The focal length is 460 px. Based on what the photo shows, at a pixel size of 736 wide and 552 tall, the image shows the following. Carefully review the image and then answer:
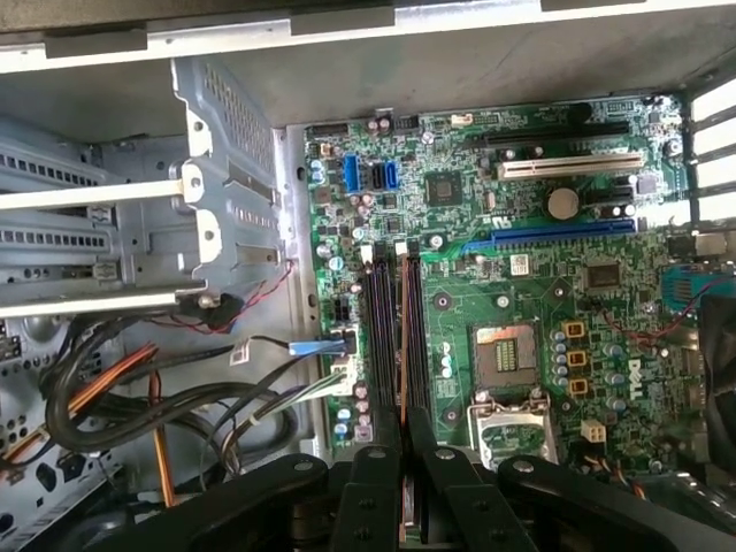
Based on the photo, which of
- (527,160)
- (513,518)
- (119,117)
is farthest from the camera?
(527,160)

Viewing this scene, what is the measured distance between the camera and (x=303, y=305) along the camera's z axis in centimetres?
30.4

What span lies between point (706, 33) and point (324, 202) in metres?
0.214

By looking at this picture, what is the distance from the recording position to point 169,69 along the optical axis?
0.191 meters

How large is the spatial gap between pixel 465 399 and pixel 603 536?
212 mm

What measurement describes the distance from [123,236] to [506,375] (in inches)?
10.63

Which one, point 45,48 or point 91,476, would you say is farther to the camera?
point 91,476

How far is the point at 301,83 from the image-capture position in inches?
8.94

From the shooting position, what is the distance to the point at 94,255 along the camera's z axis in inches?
10.89

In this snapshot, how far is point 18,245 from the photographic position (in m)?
0.219

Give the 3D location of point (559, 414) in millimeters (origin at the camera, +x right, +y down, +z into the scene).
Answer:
(125, 87, 295)

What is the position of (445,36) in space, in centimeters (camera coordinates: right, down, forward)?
(3.3, -10.5, 19.4)

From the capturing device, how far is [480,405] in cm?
29.2

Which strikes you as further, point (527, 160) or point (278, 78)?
point (527, 160)

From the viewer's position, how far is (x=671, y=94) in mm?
285

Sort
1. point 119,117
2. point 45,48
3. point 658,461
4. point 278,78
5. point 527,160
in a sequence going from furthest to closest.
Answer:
point 658,461
point 527,160
point 119,117
point 278,78
point 45,48

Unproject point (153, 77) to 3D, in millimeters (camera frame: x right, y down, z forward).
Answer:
(-95, -89, 198)

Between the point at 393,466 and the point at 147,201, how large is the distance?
272mm

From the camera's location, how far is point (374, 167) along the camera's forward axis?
281 mm

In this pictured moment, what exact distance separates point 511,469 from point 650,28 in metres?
0.208

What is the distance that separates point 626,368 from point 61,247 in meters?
0.349

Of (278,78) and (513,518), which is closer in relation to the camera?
(513,518)

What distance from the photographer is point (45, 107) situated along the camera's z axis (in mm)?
217
